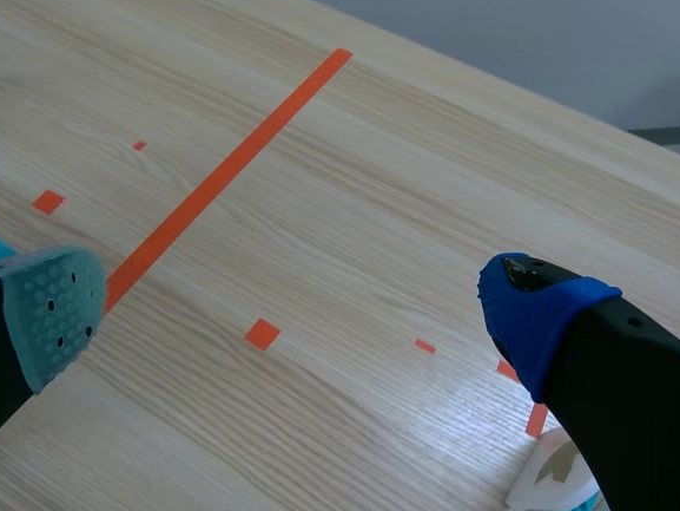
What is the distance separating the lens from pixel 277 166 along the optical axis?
1.375 feet

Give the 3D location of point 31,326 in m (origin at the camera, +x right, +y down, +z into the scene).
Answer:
(-0.060, 0.014, 0.088)

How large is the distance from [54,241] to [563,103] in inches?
53.69

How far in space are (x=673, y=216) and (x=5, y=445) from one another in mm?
569

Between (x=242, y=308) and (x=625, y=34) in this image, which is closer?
(x=242, y=308)

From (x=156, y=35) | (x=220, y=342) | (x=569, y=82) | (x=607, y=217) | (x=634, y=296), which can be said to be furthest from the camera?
(x=569, y=82)

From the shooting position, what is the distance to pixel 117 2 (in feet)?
1.704

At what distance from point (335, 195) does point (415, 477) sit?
232mm

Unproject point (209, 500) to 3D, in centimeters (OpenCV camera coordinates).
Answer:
(-8.0, 15.0, 27.9)

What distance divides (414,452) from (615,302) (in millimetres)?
257

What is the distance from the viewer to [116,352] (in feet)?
1.046

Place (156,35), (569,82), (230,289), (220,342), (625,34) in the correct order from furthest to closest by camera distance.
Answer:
(569,82)
(625,34)
(156,35)
(230,289)
(220,342)

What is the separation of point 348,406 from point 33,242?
0.899ft

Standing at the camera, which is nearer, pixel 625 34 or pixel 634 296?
pixel 634 296

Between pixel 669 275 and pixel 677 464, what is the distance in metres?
0.414

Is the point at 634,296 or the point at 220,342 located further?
the point at 634,296

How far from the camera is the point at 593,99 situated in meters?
1.326

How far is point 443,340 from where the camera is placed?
0.349 m

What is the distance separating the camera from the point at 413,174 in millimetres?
431

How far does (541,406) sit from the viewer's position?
33.0 cm

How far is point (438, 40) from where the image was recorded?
1.090 metres

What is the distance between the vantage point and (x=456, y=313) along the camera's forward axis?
0.362m

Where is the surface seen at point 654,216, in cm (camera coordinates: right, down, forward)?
(29.6, -3.7, 43.3)
